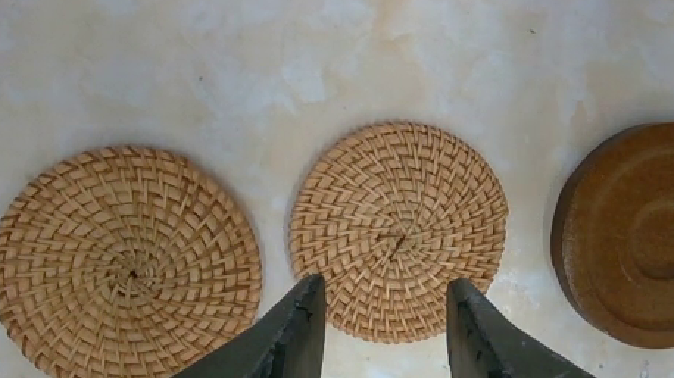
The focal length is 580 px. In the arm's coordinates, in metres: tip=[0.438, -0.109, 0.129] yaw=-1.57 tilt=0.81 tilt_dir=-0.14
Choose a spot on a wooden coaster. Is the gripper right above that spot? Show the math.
Wooden coaster: at (661, 230)
Spot straight below the gripper: (354, 246)
Offset right in the image ≈ 0.147 m
Offset up in the image ≈ 0.005 m
Image right, in the arm's axes = (cos(yaw), sin(yaw)) = (cos(-1.57), sin(-1.57)) = (0.001, -1.000)
Image up, in the arm's axes = (-sin(yaw), cos(yaw)) = (1.000, 0.001)
Move = offset right × image right + offset up × image up = 0.147 × (0.001, -1.000) + 0.005 × (1.000, 0.001) = (0.005, -0.147) m
New position = tip + move = (0.438, -0.109) + (0.005, -0.147) = (0.443, -0.256) m
Distance to move = √(0.005² + (-0.147)²) = 0.147 m
Lined up (within 0.02 m)? 0.147 ≥ 0.02, so no
